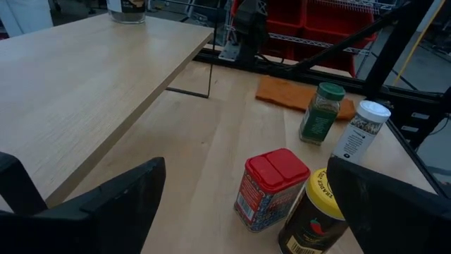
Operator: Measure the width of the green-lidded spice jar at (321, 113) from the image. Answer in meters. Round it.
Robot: approx. 0.05 meters
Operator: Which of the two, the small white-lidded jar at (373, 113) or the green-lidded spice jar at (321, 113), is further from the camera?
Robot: the green-lidded spice jar
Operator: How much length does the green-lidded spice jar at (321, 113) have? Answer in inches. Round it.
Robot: approx. 4 inches
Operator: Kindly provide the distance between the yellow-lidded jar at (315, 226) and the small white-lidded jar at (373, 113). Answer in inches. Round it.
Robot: approx. 8 inches
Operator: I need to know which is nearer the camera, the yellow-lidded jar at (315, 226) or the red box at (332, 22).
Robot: the yellow-lidded jar
